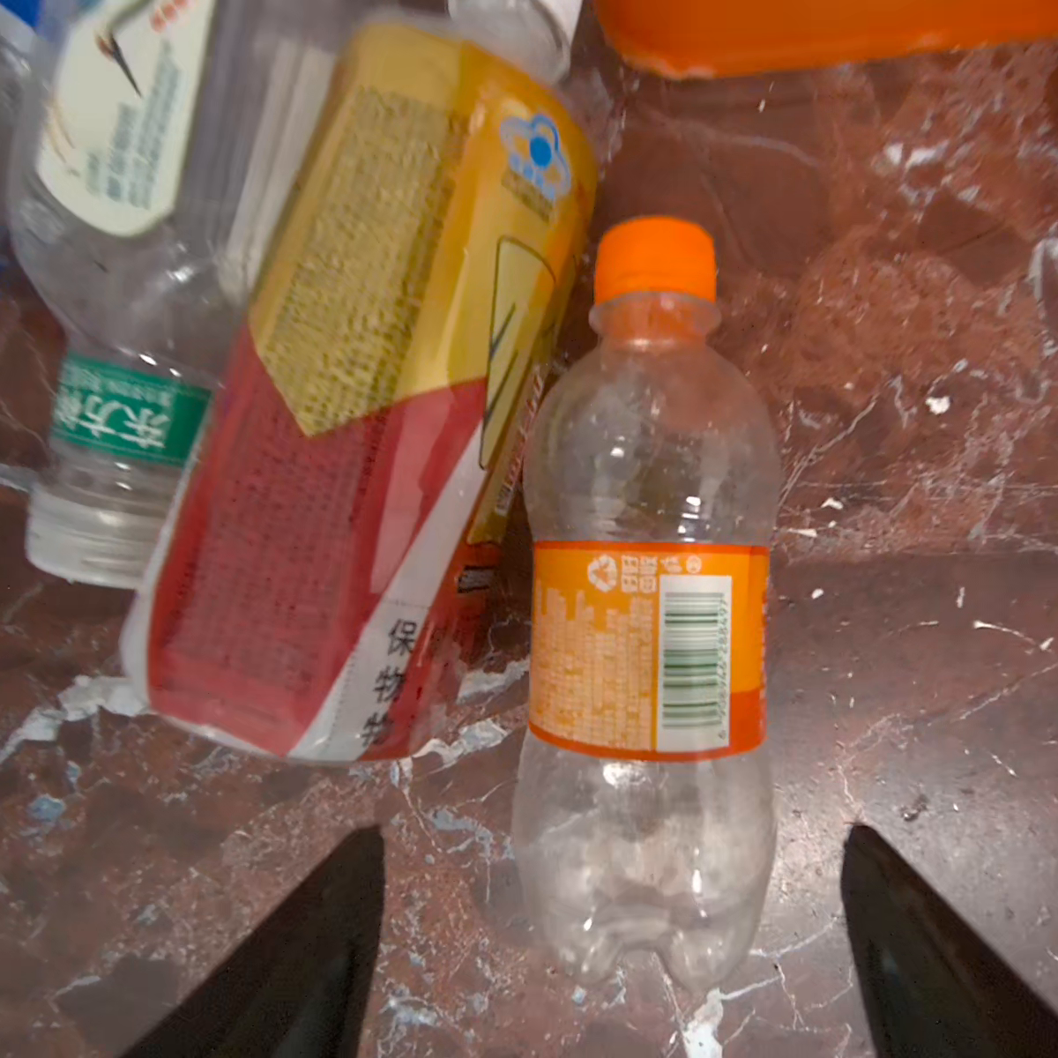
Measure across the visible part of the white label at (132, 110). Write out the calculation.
Real size ≈ 3.1 cm
Opposite edges: (50, 93), (190, 123)
Apparent size = sqrt((190 - 50)^2 + (123 - 93)^2) = 143 px
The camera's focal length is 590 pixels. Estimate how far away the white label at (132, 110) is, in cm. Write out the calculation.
Distance from the camera = focal length * real size / apparent size = 590 * 3.1 / 143 = 12.8 cm
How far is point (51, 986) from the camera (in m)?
0.18
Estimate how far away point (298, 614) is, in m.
0.11
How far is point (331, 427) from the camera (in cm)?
11.6
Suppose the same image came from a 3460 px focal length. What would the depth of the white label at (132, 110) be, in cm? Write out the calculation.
Distance from the camera = focal length * real size / apparent size = 3460 * 3.1 / 143 = 75.0 cm
